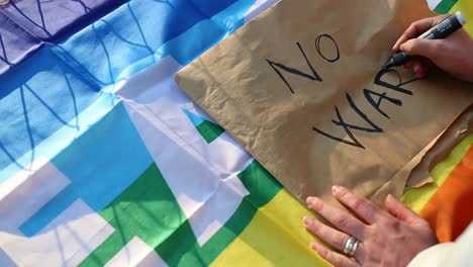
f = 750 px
Can you tell how far the surface at (220, 102) is from the camera?
100.2 centimeters
What distance is the black marker at pixel (431, 34) from the camera at?
103.5 centimeters
Is the surface at (99, 189) out past 70 centimeters from the camera?
yes
